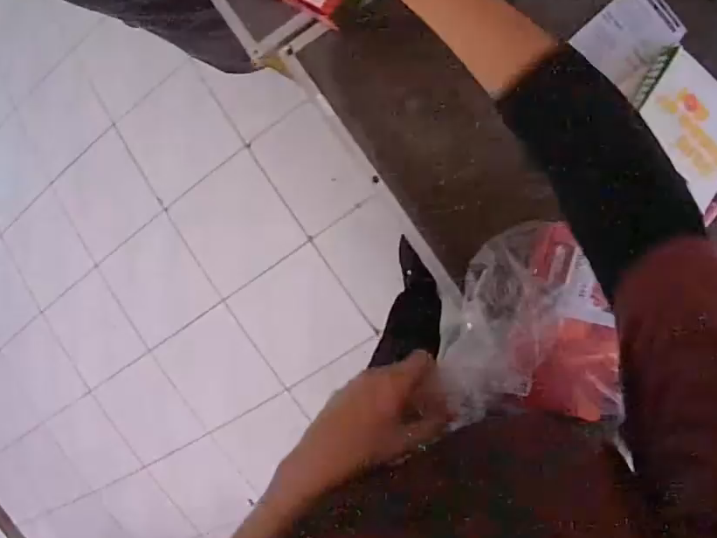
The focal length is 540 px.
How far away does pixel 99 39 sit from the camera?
4.489 feet

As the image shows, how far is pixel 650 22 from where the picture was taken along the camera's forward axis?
452mm

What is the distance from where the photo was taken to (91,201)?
4.794 ft

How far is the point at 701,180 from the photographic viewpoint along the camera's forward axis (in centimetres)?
41.0

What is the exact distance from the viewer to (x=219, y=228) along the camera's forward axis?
4.641 feet

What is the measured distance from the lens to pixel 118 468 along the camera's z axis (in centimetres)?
154.3

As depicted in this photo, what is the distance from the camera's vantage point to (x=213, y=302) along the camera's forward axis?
56.95 inches

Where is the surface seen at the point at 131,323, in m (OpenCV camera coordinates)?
(-0.668, 0.177, 1.488)

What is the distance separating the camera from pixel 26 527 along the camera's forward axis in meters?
1.74

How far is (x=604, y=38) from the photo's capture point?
0.47 m
